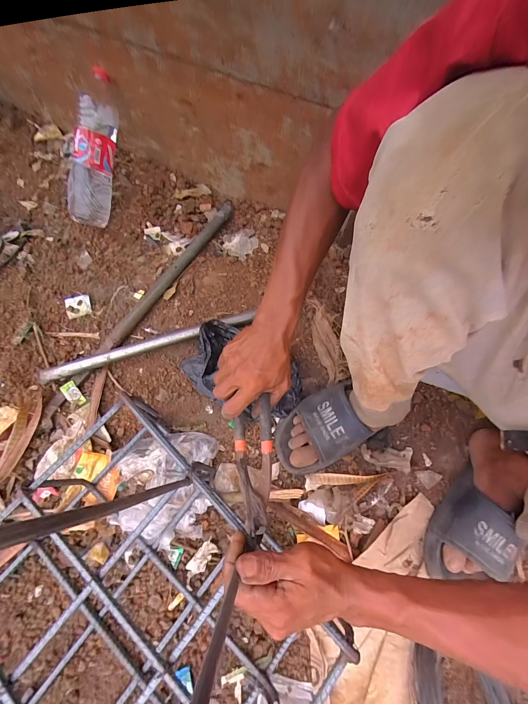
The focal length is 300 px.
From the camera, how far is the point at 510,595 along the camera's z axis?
0.255 m

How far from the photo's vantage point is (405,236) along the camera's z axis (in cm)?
17.1

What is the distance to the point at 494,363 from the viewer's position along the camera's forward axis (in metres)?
0.317

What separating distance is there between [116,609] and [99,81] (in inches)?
39.48

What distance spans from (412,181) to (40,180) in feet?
3.294

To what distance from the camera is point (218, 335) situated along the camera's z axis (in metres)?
0.592

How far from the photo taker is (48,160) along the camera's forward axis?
0.836 metres

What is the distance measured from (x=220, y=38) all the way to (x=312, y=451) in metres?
0.754

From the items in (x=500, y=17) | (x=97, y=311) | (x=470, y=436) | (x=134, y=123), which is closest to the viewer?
(x=500, y=17)

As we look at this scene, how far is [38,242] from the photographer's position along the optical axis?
28.74 inches

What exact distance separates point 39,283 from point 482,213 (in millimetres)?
843

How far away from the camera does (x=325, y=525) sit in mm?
477

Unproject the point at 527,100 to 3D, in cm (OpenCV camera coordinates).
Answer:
(11.7, -11.2, 13.3)

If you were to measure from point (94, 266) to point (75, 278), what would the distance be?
5.1 cm

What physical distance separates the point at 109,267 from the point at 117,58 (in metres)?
0.437

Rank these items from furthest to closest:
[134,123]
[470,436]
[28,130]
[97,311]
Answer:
[28,130]
[134,123]
[97,311]
[470,436]

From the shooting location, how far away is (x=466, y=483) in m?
0.503

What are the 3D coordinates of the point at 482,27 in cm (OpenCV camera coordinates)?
(10.6, -15.8, 14.5)

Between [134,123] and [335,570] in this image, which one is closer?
[335,570]

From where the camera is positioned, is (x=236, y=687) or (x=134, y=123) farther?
(x=134, y=123)

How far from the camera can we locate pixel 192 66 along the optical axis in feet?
1.932

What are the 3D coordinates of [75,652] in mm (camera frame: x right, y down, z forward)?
(-260, 415, 413)

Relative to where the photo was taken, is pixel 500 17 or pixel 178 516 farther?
pixel 178 516
